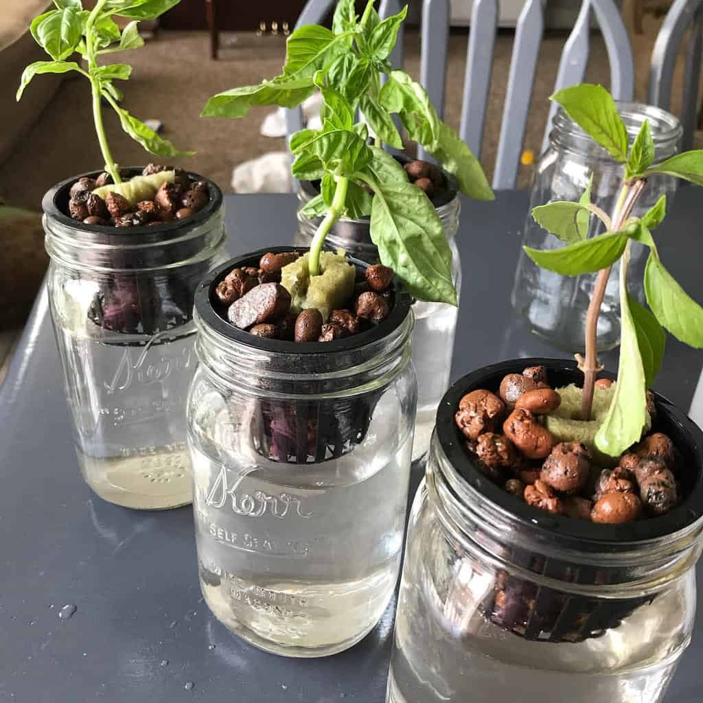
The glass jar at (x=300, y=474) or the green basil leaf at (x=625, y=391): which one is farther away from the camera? It would be the glass jar.
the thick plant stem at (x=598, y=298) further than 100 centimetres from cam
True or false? False
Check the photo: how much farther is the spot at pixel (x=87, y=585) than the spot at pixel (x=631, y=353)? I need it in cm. Just about 16.8 centimetres.
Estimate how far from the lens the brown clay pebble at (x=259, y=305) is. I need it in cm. The depth is 48.5 centimetres.
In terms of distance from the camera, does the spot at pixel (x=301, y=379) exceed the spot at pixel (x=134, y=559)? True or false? False
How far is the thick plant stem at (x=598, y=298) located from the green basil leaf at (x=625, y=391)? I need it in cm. I'd say 4.6 centimetres.
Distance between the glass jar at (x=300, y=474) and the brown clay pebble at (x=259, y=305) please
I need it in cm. I get 8.4 centimetres.
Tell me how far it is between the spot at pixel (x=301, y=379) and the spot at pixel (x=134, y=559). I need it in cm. Estimated: 17.5 centimetres.
